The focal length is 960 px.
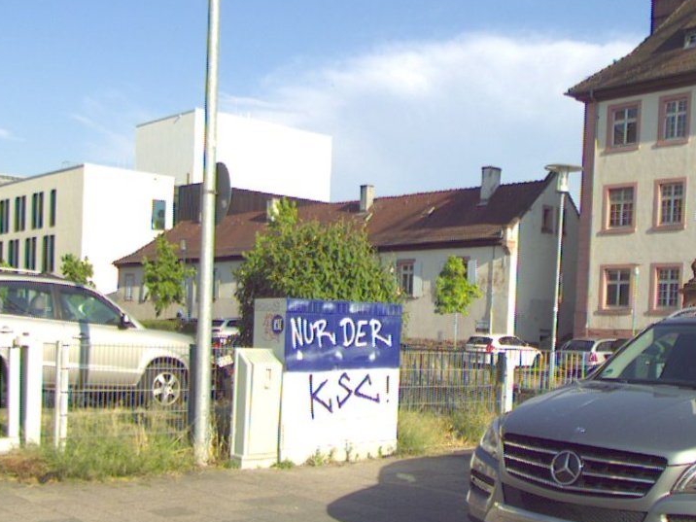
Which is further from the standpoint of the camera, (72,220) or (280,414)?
(72,220)

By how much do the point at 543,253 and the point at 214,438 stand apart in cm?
3897

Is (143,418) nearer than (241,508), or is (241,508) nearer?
(241,508)

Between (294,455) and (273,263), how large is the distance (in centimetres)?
456

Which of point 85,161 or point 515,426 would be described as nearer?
point 515,426

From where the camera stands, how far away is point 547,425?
5569 millimetres

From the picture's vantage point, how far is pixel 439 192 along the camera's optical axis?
174 feet

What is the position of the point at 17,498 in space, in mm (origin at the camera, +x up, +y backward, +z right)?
(-1718, -7055, -2503)

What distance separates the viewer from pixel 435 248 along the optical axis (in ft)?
161

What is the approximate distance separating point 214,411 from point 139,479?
8.74 feet

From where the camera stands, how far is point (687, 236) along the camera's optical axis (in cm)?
3926

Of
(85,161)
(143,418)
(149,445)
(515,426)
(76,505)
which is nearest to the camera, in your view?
(515,426)

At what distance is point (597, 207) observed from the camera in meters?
42.4

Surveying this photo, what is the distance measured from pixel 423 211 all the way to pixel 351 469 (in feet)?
142

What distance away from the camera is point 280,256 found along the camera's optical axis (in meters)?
13.4

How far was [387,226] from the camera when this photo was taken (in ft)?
174

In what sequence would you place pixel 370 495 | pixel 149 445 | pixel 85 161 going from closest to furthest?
pixel 370 495 → pixel 149 445 → pixel 85 161

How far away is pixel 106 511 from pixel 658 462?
12.6 ft

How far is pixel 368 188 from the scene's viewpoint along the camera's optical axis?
5666 centimetres

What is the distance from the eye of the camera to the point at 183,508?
6.99 meters

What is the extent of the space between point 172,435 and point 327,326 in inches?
74.3

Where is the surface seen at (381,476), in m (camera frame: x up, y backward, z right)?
(-1.97, -8.99, 0.31)

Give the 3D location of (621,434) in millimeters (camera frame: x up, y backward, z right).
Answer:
(-907, -5224, 1472)
